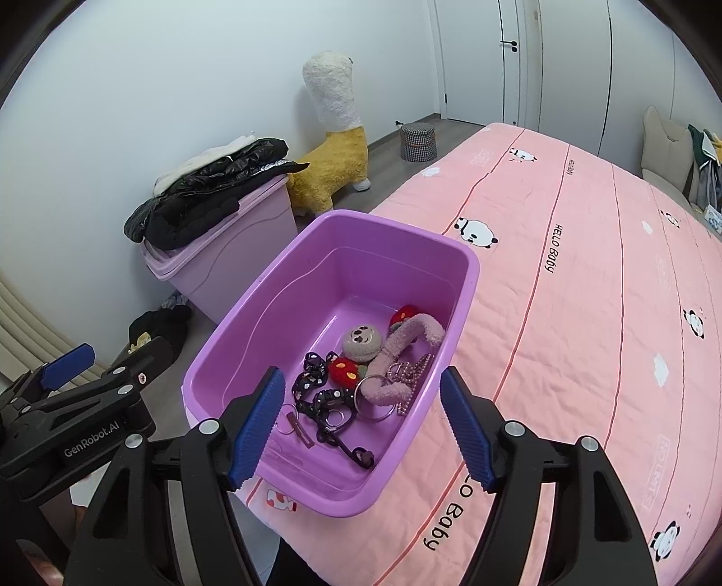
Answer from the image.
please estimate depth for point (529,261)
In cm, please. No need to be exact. 54 centimeters.
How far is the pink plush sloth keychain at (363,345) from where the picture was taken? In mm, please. 431 millimeters.
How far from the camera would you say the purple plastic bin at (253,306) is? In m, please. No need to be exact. 0.34 meters.
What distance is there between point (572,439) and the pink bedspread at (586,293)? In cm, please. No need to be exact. 33 centimeters.
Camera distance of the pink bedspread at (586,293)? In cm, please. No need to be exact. 47 centimeters.
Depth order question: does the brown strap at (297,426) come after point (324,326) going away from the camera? No.
